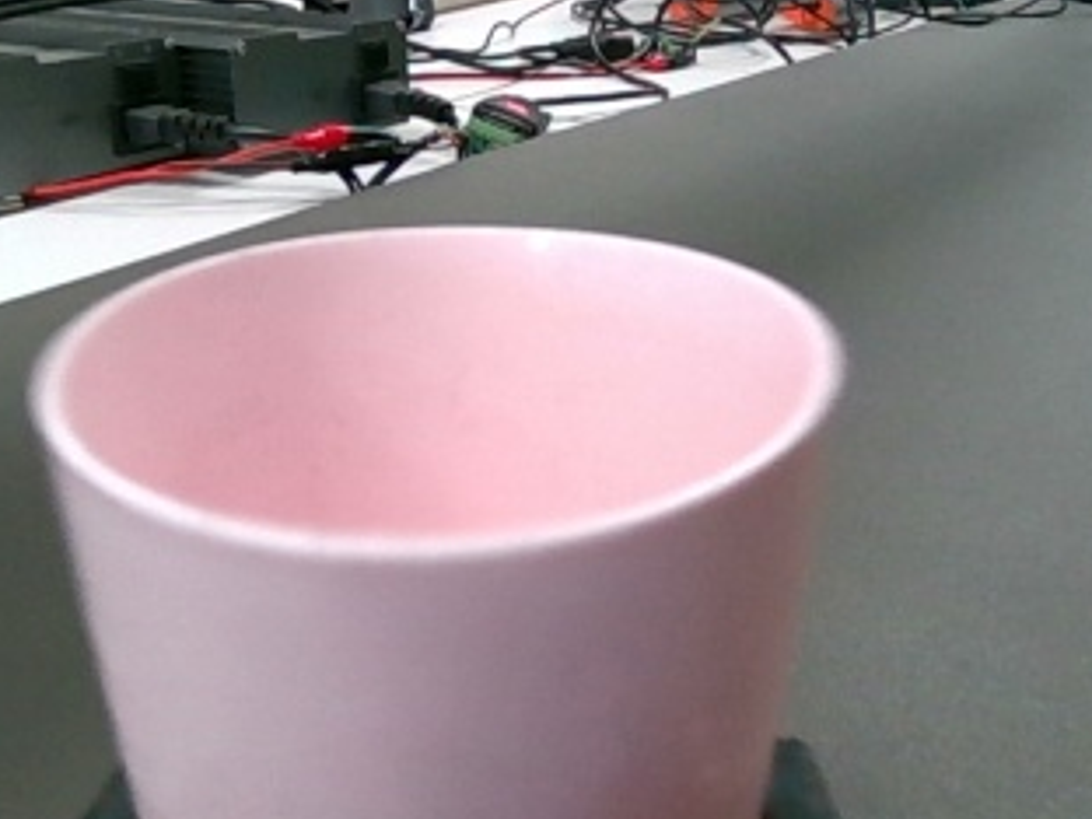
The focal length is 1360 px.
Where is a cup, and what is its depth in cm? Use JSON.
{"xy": [435, 512], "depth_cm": 15.5}
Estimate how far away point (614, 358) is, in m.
0.146
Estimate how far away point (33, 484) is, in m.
0.283
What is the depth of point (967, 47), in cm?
100.0
